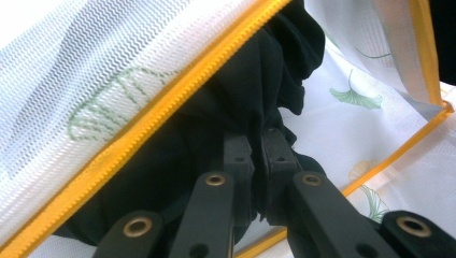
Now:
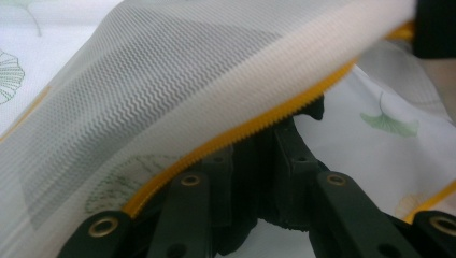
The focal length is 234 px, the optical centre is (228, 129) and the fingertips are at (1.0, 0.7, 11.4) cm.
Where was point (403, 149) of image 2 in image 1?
[366, 120]
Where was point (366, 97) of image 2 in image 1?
[336, 74]
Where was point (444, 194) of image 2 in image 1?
[392, 159]
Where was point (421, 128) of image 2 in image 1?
[383, 102]
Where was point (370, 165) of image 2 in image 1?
[334, 133]
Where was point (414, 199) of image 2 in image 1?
[367, 164]
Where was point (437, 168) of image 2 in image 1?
[391, 138]
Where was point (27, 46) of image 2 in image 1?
out of view
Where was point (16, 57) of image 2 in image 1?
out of view
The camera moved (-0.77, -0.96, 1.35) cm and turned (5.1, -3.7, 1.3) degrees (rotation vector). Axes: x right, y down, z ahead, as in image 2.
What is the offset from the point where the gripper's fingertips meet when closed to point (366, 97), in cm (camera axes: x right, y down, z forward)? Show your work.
Same point in image 1: (336, 74)
Lens distortion: small
Without the rotation = (336, 74) rotated by (-5.1, 3.7, -1.3) degrees = (352, 92)
Parallax in x = 352 - 366 = -14 px
Pixels from centre = 352 - 228 = 124 px
Depth = (focal length * move right - pixels from centre * move ahead) / parallax = (234 * (-0.77) - 124 * 1.35) / (-14) = (-180.18 - 167.4) / (-14) = -347.58 / (-14) = 24.8 cm
Right of the camera = (x - centre x) * depth / focal length = (366 - 228) * 24.8 / 234 = 14.6 cm
Down from the camera = (y - centre y) * depth / focal length = (97 - 129) * 24.8 / 234 = -3.4 cm
From the fingertips = (right, down, depth) - fingertips = (14.6, -3.4, 24.8) - (1.0, 0.7, 11.4) = (13.6, -4.1, 13.4) cm
Would closing now pinch that exact spot? no
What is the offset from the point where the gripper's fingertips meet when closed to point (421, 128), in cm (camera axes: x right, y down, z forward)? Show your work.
Same point in image 1: (383, 102)
Lens distortion: small
Without the rotation = (383, 102) rotated by (-5.1, 3.7, -1.3) degrees = (404, 118)
Parallax in x = 404 - 421 = -17 px
Pixels from centre = 404 - 228 = 176 px
Depth = (focal length * move right - pixels from centre * move ahead) / parallax = (234 * (-0.77) - 176 * 1.35) / (-17) = (-180.18 - 237.6) / (-17) = -417.78 / (-17) = 24.6 cm
Right of the camera: about 20.5 cm
Down from the camera: about -0.1 cm
From the fingertips = (right, down, depth) - fingertips = (20.5, -0.1, 24.6) - (1.0, 0.7, 11.4) = (19.5, -0.8, 13.2) cm
Would closing now pinch that exact spot? no
